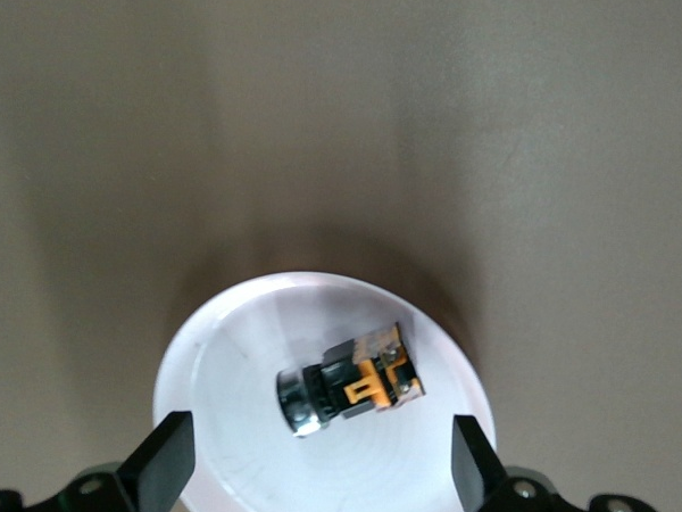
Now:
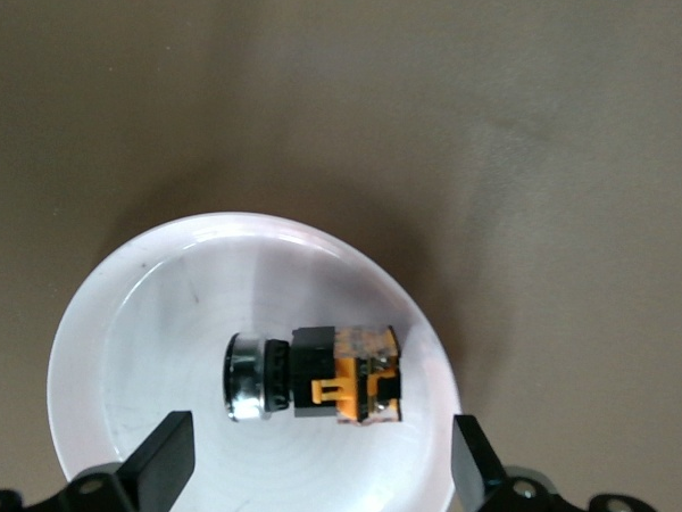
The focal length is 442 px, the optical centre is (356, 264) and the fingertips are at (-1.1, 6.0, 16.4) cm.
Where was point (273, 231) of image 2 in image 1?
[280, 284]
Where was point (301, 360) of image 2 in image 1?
[332, 375]
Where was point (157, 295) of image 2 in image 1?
[215, 363]
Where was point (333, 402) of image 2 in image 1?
[368, 397]
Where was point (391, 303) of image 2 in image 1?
[390, 305]
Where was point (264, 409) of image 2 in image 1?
[319, 421]
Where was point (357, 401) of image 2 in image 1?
[385, 390]
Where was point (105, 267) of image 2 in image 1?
[169, 357]
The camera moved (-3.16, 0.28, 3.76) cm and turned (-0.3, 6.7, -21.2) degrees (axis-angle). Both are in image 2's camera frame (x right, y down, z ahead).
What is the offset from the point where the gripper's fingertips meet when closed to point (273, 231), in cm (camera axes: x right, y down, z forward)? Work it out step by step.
In image 1: (280, 284)
Lens distortion: small
Without the rotation = (280, 284) rotated by (0.3, -6.7, 21.2) degrees = (225, 243)
Disparity in x = 225 − 273 = -48 px
Pixels from centre = 225 − 356 = -131 px
Depth = (focal length × move right − pixels from centre × move ahead) / disparity = (442 × (-3.16) − (-131) × 3.76) / (-48) = (-1396.72 − (-492.56)) / (-48) = -904.16 / (-48) = 18.8 cm
Right of the camera = (x − centre x) × depth / focal length = (273 − 356) × 18.8 / 442 = -3.5 cm
Down from the camera = (y − centre y) × depth / focal length = (231 − 264) × 18.8 / 442 = -1.4 cm
From the fingertips = (right, down, depth) − fingertips = (-3.5, -1.4, 18.8) − (-1.1, 6.0, 16.4) = (-2.4, -7.4, 2.4) cm
Between the fingers? no
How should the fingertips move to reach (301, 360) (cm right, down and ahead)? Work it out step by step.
In image 1: (332, 375)
Lens distortion: small
Without the rotation = (332, 375) rotated by (0.3, -6.7, 21.2) degrees = (242, 349)
Disparity in x = 242 − 301 = -59 px
Pixels from centre = 242 − 356 = -114 px
Depth = (focal length × move right − pixels from centre × move ahead) / disparity = (442 × (-3.16) − (-114) × 3.76) / (-59) = (-1396.72 − (-428.64)) / (-59) = -968.08 / (-59) = 16.4 cm
Right of the camera = (x − centre x) × depth / focal length = (301 − 356) × 16.4 / 442 = -2.0 cm
Down from the camera = (y − centre y) × depth / focal length = (360 − 264) × 16.4 / 442 = 3.6 cm
From the fingertips = (right, down, depth) − fingertips = (-2.0, 3.6, 16.4) − (-1.1, 6.0, 16.4) = (-0.9, -2.4, 0.0) cm
Between the fingers? no
